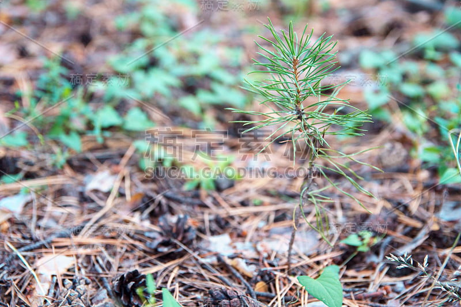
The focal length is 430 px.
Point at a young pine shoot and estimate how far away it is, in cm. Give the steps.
Location: (306, 113)
Opposite edges: (270, 21), (329, 242)
Size in the image = sqrt((329 - 270)^2 + (242 - 21)^2) = 229 px
Actual size: about 17.1 cm
Depth = focal length * actual size / size in the image = 430 * 17.1 / 229 = 32.1 cm
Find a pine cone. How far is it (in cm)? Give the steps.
Location: (171, 234)
Opposite edges: (146, 243), (193, 227)
Size in the image = sqrt((193 - 146)^2 + (243 - 227)^2) = 50 px
Actual size: about 4.4 cm
Depth = focal length * actual size / size in the image = 430 * 4.4 / 50 = 37.8 cm
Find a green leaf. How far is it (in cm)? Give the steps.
Location: (136, 120)
Opposite edges: (124, 118), (154, 124)
Size in the image = sqrt((154 - 124)^2 + (124 - 118)^2) = 31 px
Actual size: about 3.5 cm
Depth = focal length * actual size / size in the image = 430 * 3.5 / 31 = 48.5 cm
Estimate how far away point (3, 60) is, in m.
0.574
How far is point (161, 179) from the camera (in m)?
0.456
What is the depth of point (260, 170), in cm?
48.7
